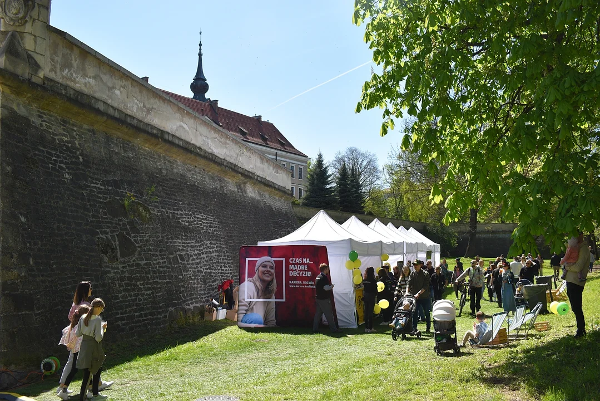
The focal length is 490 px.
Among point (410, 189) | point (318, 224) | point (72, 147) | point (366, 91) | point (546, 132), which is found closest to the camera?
point (546, 132)

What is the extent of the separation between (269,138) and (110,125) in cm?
4401

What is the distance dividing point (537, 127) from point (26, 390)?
7877 millimetres

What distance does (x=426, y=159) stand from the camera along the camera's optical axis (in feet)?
24.0

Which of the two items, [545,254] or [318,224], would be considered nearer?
[318,224]

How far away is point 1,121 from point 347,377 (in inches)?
285

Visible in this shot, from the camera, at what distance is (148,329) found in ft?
38.0

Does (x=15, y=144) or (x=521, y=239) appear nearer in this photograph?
(x=521, y=239)

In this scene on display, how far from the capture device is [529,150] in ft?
20.5

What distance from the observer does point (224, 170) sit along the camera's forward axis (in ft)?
60.0

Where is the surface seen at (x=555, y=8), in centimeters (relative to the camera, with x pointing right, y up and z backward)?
(321, 241, -622)

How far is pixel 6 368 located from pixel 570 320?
1049 centimetres

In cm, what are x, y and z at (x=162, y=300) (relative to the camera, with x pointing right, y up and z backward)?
(-346, -252, -1248)

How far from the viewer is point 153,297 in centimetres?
1211

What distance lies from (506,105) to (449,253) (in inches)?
1448

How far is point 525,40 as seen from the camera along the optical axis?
232 inches

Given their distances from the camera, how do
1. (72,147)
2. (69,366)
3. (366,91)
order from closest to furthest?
(69,366)
(366,91)
(72,147)

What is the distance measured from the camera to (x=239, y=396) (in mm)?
6297

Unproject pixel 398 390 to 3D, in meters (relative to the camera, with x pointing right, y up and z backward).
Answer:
(1.19, -2.29, -5.97)

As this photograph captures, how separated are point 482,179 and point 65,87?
27.0ft

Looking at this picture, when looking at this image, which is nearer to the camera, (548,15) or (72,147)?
(548,15)

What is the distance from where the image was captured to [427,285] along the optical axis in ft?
38.2

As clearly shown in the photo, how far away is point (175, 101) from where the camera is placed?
1505cm
